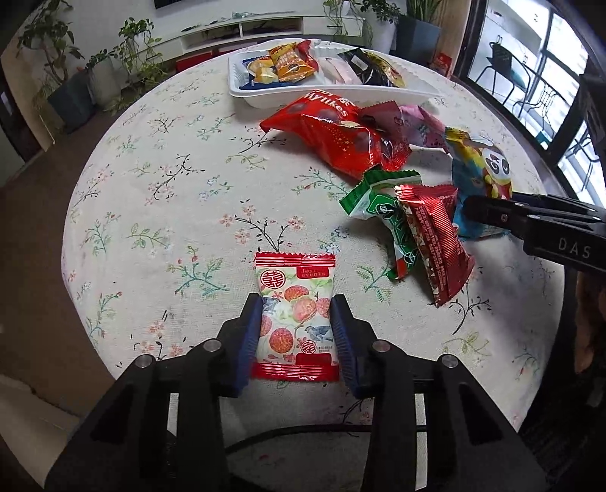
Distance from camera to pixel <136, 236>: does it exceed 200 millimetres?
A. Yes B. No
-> B. No
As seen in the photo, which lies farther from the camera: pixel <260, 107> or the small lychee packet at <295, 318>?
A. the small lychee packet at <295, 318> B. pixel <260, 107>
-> B. pixel <260, 107>
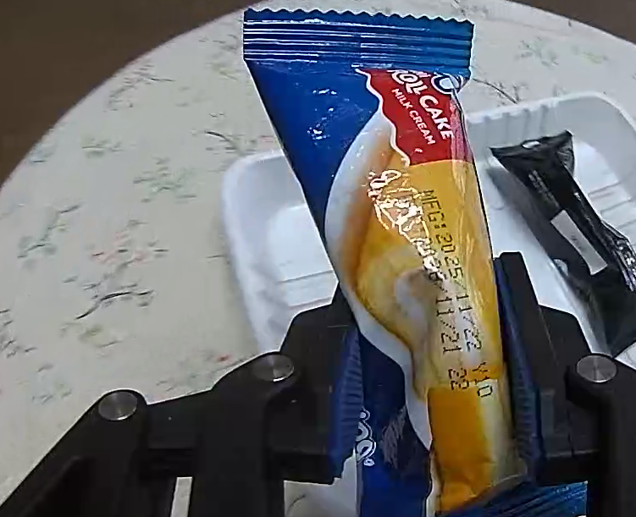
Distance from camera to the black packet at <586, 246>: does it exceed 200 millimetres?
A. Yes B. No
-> A. Yes
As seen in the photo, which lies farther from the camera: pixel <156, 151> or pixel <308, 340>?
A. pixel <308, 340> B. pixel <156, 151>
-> B. pixel <156, 151>
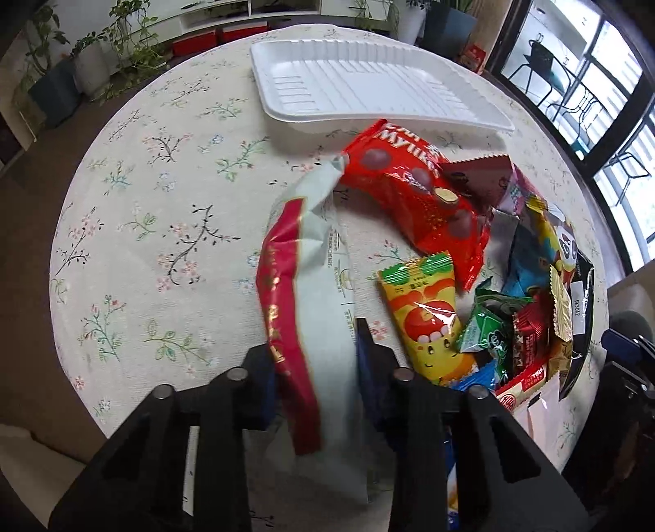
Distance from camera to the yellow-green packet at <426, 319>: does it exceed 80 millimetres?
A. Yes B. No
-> A. Yes
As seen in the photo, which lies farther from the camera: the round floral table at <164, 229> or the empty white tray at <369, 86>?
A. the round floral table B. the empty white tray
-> B. the empty white tray
